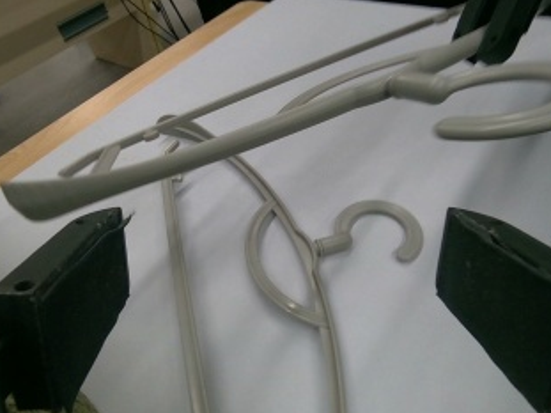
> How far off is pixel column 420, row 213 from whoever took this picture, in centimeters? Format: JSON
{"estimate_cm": 31.4}
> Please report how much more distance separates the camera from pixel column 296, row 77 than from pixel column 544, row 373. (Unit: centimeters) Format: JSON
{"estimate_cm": 39.7}
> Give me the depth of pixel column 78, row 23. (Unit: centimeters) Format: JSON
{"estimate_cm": 134.7}
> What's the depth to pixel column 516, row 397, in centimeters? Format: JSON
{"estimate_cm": 22.2}
